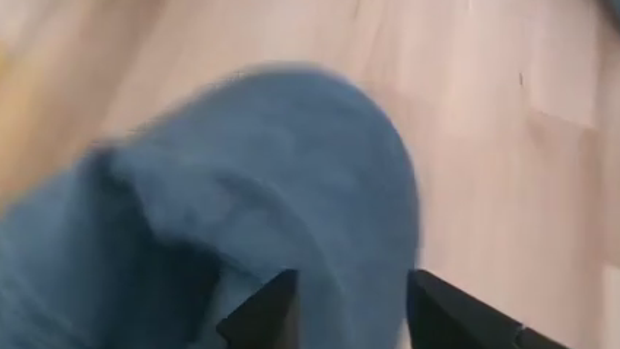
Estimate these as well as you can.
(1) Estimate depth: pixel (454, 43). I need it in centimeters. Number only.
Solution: 28
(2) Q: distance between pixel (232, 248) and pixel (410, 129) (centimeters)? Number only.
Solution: 14
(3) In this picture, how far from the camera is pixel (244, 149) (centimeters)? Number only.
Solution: 17
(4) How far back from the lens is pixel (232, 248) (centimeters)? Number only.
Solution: 14
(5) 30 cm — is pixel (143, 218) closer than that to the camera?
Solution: Yes.
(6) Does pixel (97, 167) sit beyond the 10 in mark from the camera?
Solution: No.
